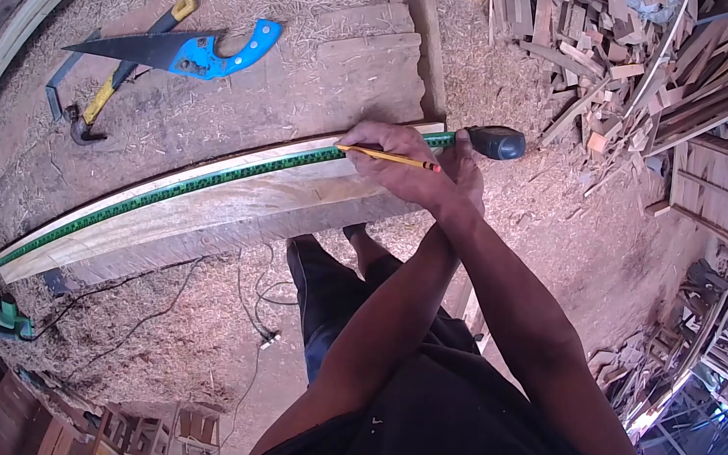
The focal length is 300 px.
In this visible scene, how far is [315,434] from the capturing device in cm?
19.8

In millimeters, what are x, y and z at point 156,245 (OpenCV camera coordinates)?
(-403, 32, 476)

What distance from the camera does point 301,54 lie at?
0.387 m

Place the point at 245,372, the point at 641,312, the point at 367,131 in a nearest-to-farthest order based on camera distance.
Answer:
the point at 367,131 < the point at 245,372 < the point at 641,312

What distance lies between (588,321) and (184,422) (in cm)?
292.4

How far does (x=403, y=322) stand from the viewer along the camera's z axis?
0.335 meters

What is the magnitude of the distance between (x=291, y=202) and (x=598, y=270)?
2127 mm

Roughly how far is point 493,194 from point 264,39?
1182 mm

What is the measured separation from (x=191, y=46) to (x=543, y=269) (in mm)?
1872

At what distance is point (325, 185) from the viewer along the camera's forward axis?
457 mm

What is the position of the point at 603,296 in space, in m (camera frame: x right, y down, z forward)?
(1.824, 0.518, 1.700)

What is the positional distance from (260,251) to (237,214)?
0.896 meters

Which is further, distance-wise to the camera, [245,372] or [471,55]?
[245,372]

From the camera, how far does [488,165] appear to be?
1.088 m

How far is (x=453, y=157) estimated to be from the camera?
0.435m

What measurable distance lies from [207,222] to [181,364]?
1.244 m

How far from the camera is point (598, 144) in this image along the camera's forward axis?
95.9 cm

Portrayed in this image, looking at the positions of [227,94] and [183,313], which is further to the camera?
[183,313]

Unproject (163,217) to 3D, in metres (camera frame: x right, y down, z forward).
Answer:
(-0.343, -0.019, 0.429)

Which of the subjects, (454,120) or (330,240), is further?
(330,240)

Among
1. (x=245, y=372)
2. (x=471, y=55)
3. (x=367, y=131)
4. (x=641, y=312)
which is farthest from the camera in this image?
(x=641, y=312)

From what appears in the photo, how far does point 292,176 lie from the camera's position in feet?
1.446

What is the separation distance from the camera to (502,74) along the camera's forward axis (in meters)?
0.815
